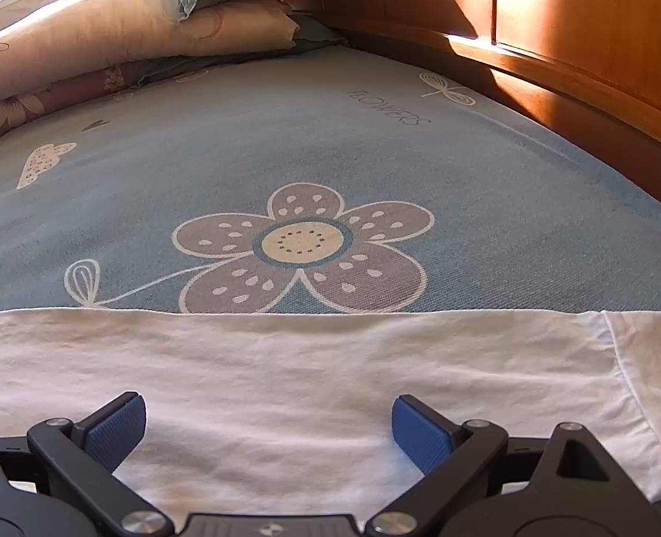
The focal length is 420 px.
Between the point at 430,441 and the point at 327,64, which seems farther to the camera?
the point at 327,64

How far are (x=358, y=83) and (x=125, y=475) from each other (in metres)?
0.506

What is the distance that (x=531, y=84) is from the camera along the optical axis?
402mm

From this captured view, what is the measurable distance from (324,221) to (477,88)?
13.92 inches

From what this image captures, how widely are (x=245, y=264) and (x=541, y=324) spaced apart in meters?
0.159

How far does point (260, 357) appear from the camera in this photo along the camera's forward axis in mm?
178

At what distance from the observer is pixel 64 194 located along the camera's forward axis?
32.7cm

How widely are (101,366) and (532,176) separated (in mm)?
318

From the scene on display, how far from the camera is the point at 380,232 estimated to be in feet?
0.826

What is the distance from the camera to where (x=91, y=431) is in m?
0.091

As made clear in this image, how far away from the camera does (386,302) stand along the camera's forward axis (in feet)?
0.663

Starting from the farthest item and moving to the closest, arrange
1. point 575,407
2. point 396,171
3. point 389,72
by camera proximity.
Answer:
point 389,72 > point 396,171 > point 575,407

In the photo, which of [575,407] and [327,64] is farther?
[327,64]

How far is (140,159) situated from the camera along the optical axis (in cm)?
36.9

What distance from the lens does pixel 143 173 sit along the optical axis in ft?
1.119

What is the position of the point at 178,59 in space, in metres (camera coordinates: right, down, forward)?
(-0.258, -0.382, 0.668)

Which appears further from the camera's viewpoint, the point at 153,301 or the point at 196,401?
the point at 153,301

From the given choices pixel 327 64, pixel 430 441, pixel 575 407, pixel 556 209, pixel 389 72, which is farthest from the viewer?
pixel 327 64

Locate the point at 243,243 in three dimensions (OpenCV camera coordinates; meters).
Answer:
(-0.052, -0.015, 0.254)

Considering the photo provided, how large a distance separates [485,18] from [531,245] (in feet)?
1.169

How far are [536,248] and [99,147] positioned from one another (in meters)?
0.433

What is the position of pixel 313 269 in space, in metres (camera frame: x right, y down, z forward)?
(-0.009, 0.001, 0.228)

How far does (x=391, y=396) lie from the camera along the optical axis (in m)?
0.159
